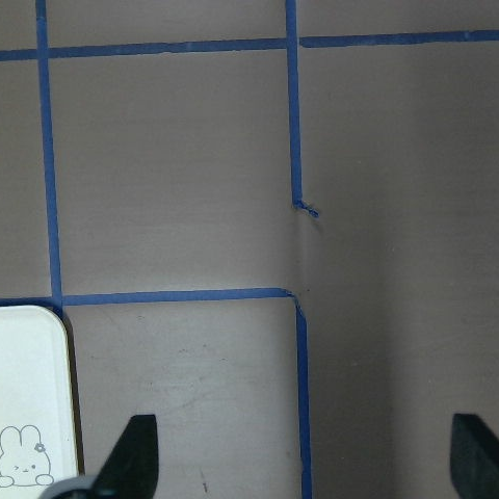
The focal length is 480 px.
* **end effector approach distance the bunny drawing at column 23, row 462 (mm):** 303
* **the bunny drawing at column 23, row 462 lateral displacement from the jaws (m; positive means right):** -0.265
